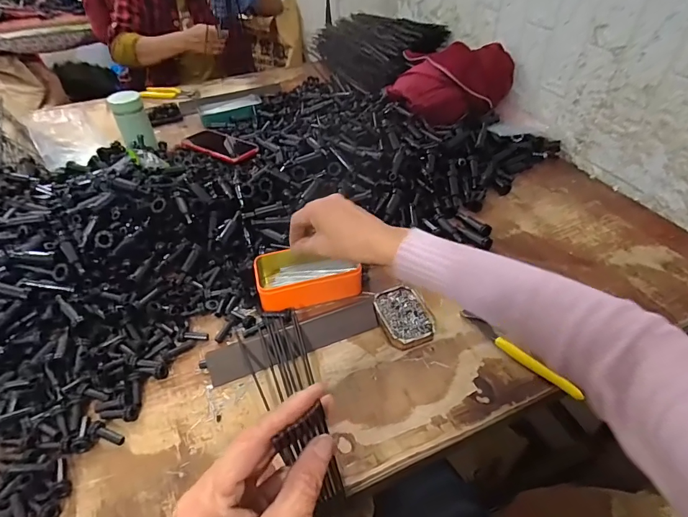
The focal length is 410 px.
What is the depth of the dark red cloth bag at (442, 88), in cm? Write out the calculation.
Endpoints: (385, 92), (515, 67)
Real span ~ 27.3 cm
Apparent span = sqrt((515 - 385)**2 + (92 - 67)**2) = 132 px
Depth = focal length * real span / apparent span = 410 * 27.3 / 132 = 84.8 cm
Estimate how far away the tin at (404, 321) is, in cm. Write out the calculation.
Endpoints: (392, 288), (416, 346)
Real span ~ 8.3 cm
Apparent span = sqrt((416 - 392)**2 + (346 - 288)**2) = 63 px
Depth = focal length * real span / apparent span = 410 * 8.3 / 63 = 54.0 cm
